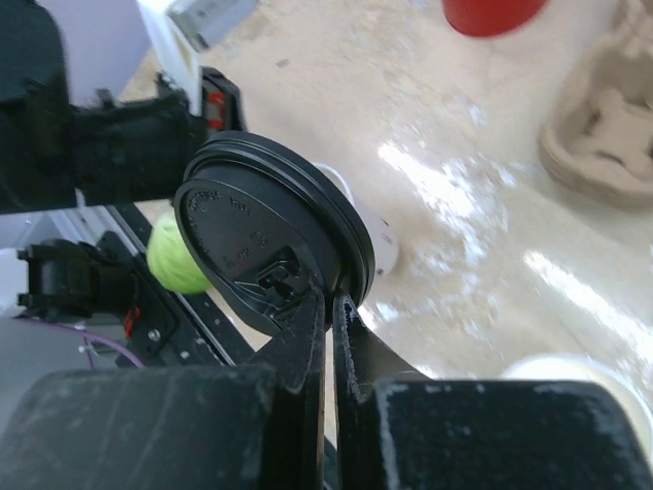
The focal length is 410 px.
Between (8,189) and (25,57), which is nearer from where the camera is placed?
(25,57)

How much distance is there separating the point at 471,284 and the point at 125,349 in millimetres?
442

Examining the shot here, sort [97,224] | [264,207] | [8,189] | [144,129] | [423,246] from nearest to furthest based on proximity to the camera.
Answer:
[264,207]
[8,189]
[144,129]
[423,246]
[97,224]

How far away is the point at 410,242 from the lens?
40.5 centimetres

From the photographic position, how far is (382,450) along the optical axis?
32 millimetres

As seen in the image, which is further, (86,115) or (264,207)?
(86,115)

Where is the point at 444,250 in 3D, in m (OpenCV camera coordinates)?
(0.113, 0.005, 0.389)

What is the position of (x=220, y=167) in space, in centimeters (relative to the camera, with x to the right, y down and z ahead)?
(-3.6, -2.6, 14.0)

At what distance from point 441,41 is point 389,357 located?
16.73 inches

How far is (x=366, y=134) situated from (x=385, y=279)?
0.523 feet

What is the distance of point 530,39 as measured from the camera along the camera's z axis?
38.2cm

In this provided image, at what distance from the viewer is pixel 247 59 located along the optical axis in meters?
0.54

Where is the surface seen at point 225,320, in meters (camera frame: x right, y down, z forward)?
(-0.122, 0.091, 0.491)

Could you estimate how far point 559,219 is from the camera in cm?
34.9

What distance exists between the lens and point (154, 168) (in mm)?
232

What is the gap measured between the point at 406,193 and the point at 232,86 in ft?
0.74

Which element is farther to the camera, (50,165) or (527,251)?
(527,251)

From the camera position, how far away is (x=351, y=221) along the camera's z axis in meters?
0.13

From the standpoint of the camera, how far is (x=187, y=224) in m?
0.17

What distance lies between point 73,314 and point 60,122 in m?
0.34

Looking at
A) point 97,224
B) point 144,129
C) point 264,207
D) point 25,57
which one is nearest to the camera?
point 264,207

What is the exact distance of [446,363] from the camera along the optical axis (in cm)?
37.2

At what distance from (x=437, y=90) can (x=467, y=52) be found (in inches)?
1.84
